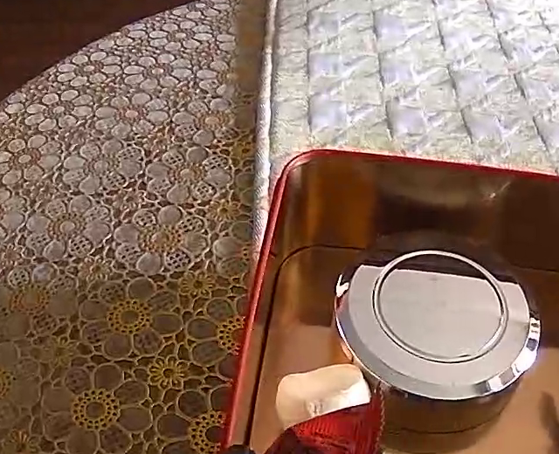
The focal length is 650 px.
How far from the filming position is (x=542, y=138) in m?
0.35

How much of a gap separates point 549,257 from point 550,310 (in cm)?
2.3

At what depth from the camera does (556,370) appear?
0.24 meters

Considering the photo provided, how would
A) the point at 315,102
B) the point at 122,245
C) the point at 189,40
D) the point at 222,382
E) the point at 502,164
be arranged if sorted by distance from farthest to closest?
the point at 189,40 → the point at 315,102 → the point at 502,164 → the point at 122,245 → the point at 222,382

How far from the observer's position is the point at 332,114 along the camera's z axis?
1.178ft

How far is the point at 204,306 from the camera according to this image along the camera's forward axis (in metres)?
0.28

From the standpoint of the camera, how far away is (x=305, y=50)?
399 millimetres

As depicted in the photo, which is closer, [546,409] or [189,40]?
[546,409]

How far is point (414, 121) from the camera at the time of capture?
0.36 m

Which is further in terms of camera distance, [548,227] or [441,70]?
[441,70]

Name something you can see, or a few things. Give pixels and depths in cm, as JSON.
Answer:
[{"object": "round steel tin", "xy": [438, 326], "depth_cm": 22.1}]

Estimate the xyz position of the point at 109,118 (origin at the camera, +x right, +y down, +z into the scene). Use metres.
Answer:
(-0.099, -0.065, 0.373)

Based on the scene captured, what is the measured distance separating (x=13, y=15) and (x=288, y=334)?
5.148 ft

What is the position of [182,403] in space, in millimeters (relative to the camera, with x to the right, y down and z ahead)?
(-38, 67, 243)

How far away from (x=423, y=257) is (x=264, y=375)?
0.243 feet

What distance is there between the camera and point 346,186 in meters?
0.25

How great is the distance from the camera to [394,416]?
21.6 cm

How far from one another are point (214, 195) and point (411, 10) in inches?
8.28
